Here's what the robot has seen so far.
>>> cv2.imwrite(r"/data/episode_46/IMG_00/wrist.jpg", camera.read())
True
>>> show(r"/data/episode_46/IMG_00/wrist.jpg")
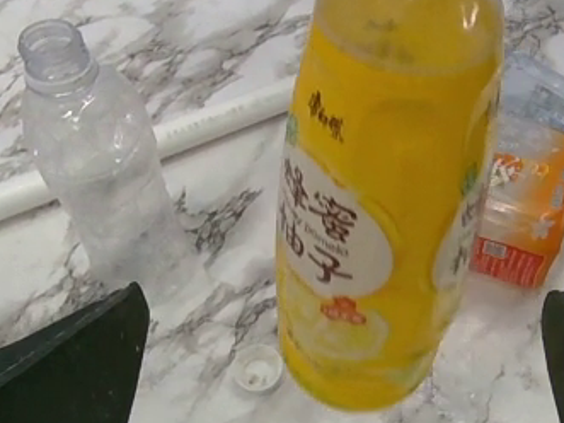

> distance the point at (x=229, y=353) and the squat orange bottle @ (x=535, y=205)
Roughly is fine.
Roughly 22 centimeters in a straight line.
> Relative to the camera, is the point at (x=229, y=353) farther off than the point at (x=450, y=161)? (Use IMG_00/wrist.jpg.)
yes
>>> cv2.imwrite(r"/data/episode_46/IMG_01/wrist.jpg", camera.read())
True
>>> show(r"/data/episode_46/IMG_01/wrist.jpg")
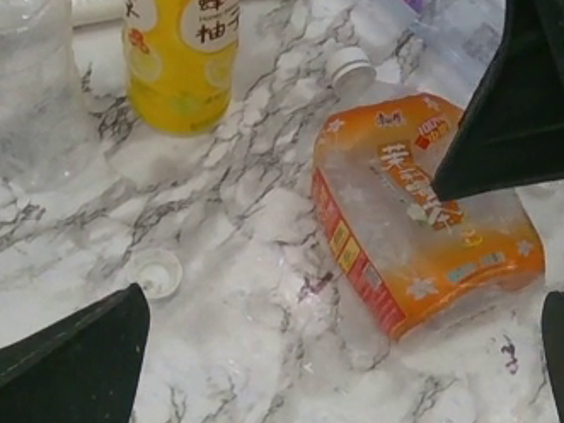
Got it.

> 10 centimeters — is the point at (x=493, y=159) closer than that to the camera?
no
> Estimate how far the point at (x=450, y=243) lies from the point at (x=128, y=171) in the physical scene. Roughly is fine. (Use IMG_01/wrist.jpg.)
About 21 centimeters, straight-line.
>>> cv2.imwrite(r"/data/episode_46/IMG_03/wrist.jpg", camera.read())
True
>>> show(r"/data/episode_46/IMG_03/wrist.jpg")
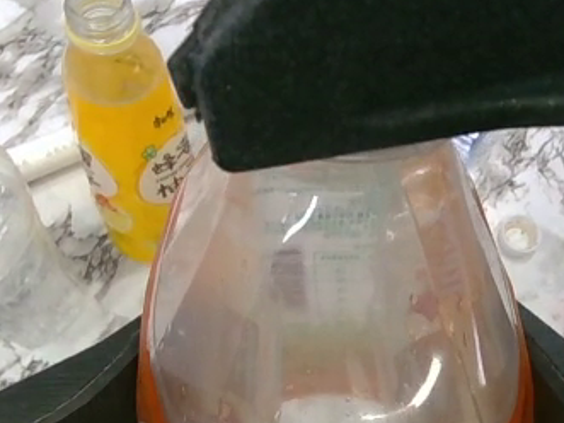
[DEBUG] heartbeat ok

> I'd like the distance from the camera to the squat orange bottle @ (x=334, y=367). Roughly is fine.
9 centimeters, roughly.
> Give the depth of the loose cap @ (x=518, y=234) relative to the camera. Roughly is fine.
About 49 centimeters.
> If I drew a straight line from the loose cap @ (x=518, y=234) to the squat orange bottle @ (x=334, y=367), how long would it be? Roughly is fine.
Best guess: 44 centimeters.
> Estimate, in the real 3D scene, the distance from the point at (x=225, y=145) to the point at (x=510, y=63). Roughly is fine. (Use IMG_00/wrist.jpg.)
They're about 24 centimeters apart.
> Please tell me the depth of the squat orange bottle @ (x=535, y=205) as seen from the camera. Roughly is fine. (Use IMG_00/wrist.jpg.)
40 centimeters or so.
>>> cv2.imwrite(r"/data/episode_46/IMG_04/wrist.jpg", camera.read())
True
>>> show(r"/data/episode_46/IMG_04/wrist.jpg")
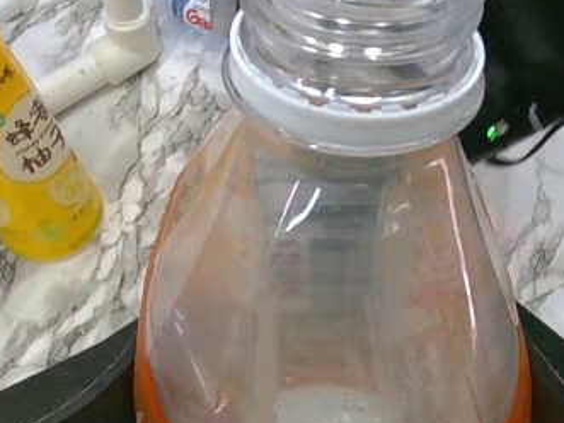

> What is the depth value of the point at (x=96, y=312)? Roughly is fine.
That's 43 centimeters.
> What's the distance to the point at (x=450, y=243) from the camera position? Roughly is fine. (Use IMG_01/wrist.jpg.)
Its depth is about 36 centimeters.
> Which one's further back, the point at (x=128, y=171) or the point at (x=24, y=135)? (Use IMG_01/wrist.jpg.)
That's the point at (x=128, y=171).
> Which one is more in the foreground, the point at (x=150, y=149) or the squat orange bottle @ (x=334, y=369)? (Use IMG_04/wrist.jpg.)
That would be the squat orange bottle @ (x=334, y=369).
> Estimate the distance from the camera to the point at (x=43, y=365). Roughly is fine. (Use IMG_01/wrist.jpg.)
It's about 11 centimeters away.
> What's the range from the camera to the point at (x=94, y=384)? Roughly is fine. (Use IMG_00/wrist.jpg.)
13 centimeters from the camera.
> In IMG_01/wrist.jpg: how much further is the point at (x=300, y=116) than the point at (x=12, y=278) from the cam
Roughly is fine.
The point at (x=300, y=116) is farther by 7 centimeters.
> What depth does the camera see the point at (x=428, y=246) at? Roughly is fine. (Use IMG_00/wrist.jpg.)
Roughly 20 centimeters.
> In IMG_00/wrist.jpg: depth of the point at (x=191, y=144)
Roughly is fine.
Approximately 52 centimeters.
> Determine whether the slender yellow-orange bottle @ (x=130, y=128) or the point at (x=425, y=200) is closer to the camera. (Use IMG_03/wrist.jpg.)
The point at (x=425, y=200) is in front.
